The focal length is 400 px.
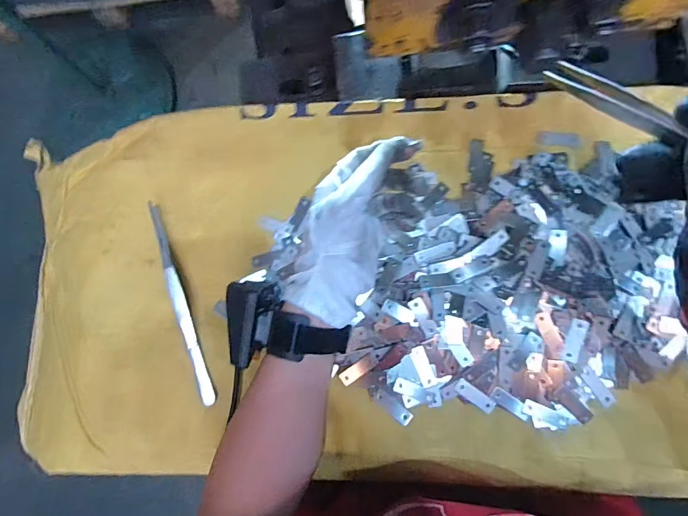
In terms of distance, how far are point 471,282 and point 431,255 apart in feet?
0.132

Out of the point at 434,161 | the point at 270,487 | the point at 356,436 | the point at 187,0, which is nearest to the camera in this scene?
the point at 270,487

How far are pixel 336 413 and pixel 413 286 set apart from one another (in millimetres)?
132

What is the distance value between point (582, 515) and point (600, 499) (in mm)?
25

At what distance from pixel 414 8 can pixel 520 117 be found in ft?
0.730

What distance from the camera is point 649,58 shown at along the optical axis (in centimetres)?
40.7

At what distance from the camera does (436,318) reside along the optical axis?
358mm

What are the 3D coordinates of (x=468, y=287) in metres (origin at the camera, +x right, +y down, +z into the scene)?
(0.105, 0.025, 0.361)

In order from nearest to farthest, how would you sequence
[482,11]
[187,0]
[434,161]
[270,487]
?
1. [482,11]
2. [270,487]
3. [434,161]
4. [187,0]

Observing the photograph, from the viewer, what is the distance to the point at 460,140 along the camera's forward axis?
0.389m

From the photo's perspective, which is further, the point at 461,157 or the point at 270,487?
the point at 461,157

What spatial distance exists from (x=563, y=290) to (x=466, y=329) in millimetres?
86

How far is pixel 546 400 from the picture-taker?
360mm

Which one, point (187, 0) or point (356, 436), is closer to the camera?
point (356, 436)

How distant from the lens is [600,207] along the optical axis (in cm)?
37.2

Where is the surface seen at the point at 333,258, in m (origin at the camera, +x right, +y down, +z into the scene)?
(-0.009, 0.000, 0.296)

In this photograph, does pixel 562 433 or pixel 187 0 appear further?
pixel 187 0

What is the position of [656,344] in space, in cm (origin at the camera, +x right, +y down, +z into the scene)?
(25.6, 7.2, 36.4)

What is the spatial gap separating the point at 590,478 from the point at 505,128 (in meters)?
0.305

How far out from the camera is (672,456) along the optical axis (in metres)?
0.353

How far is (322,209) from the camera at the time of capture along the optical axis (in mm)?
301

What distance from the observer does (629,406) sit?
359 millimetres

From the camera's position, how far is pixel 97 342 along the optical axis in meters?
0.345
